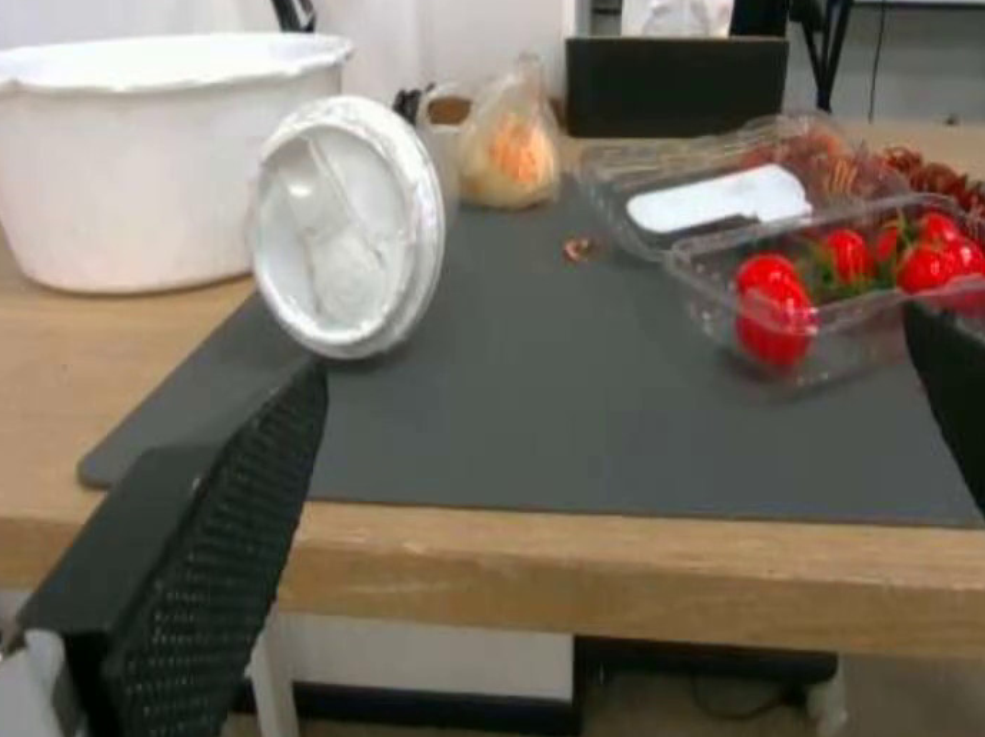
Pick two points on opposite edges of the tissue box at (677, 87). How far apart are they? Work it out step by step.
Physical span ≈ 22.7 cm
Edges: (566, 87), (784, 87)
Span in pixels = 784 − 566 = 218 px
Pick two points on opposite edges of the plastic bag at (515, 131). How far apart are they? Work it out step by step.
Physical span ≈ 7.2 cm
Edges: (461, 134), (556, 129)
Span in pixels = √((556 − 461)² + (134 − 129)²) = 95 px
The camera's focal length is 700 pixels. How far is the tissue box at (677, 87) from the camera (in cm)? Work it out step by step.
Depth = focal length × physical span ÷ span in pixels = 700 × 22.7 ÷ 218 = 72.9 cm
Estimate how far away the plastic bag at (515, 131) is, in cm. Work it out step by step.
Depth = focal length × physical span ÷ span in pixels = 700 × 7.2 ÷ 95 = 53.1 cm
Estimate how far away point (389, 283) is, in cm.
30.5
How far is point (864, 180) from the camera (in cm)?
45.8
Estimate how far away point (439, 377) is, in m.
0.316
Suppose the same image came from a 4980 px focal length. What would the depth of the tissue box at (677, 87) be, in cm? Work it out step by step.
Depth = focal length × physical span ÷ span in pixels = 4980 × 22.7 ÷ 218 = 518.6 cm
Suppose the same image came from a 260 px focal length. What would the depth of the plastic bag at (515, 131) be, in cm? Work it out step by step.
Depth = focal length × physical span ÷ span in pixels = 260 × 7.2 ÷ 95 = 19.7 cm
